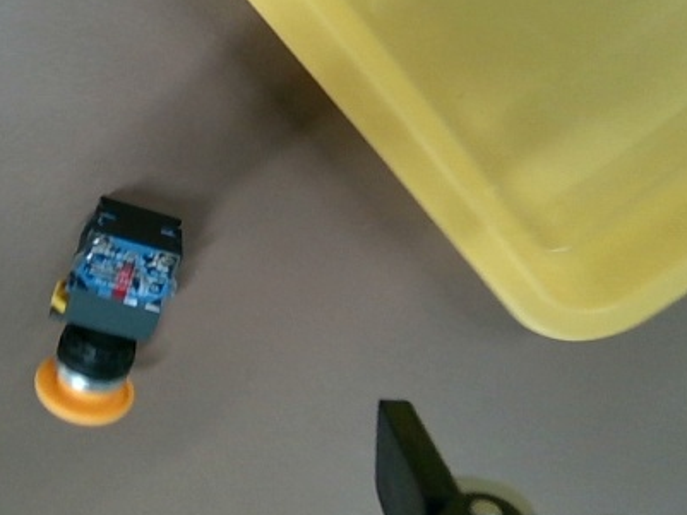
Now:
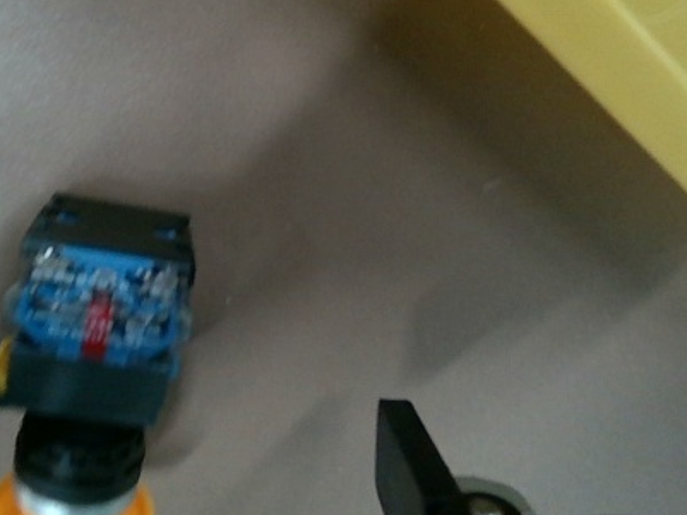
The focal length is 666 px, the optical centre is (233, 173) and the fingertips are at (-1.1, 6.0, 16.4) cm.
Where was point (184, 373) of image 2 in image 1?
[164, 312]
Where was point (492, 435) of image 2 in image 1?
[347, 375]
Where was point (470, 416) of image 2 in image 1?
[338, 363]
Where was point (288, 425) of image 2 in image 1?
[223, 352]
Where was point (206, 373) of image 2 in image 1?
[177, 314]
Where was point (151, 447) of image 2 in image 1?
[139, 352]
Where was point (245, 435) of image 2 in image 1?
[196, 354]
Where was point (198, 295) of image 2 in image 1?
[181, 270]
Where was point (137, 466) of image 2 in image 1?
[131, 362]
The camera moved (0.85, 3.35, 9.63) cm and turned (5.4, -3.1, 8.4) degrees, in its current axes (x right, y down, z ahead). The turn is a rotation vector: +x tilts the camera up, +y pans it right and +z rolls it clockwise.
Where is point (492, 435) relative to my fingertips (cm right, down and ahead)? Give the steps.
Same point in image 1: (347, 375)
Lens distortion: small
Corrected for the turn = (347, 375) rotated by (-5.4, 3.1, -8.4) degrees = (423, 426)
Disparity in x = 423 - 492 = -69 px
Pixels from centre = 423 - 233 = 190 px
Depth = (focal length * move right - pixels from centre * move ahead) / disparity = (666 * 0.85 - 190 * 9.63) / (-69) = (566.1 - 1829.7) / (-69) = -1263.6 / (-69) = 18.3 cm
Right of the camera = (x - centre x) * depth / focal length = (492 - 233) * 18.3 / 666 = 7.1 cm
Down from the camera = (y - centre y) * depth / focal length = (435 - 173) * 18.3 / 666 = 7.2 cm
From the fingertips = (right, down, depth) - fingertips = (7.1, 7.2, 18.3) - (-1.1, 6.0, 16.4) = (8.2, 1.2, 1.9) cm
Between the fingers? no
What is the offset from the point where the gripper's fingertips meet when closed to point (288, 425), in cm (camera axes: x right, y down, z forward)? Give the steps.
Same point in image 1: (223, 352)
Lens distortion: small
Corrected for the turn = (223, 352) rotated by (-5.4, 3.1, -8.4) degrees = (291, 418)
Disparity in y = 418 - 425 = -7 px, too small to triangulate
Estimated depth ≈ 17.4 cm
Right of the camera = (x - centre x) * depth / focal length = (288 - 233) * 17.4 / 666 = 1.4 cm
Down from the camera = (y - centre y) * depth / focal length = (425 - 173) * 17.4 / 666 = 6.6 cm
From the fingertips = (right, down, depth) - fingertips = (1.4, 6.6, 17.4) - (-1.1, 6.0, 16.4) = (2.5, 0.6, 1.0) cm
Between the fingers? maybe
